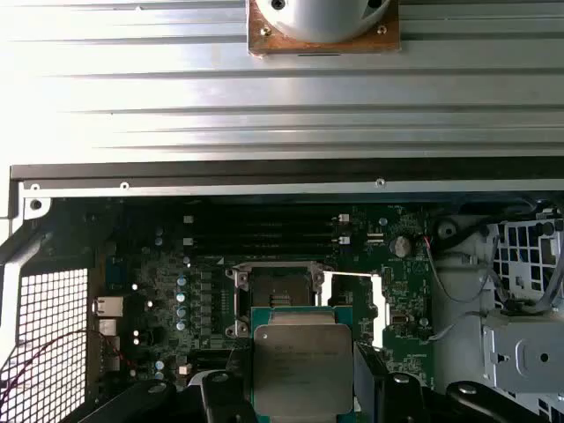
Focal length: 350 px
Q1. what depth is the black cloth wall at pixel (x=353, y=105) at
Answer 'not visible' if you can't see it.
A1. not visible

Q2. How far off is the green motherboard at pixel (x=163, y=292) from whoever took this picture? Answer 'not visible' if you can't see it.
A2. 13.0 in.

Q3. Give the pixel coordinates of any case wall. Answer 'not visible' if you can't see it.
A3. (x=265, y=187)

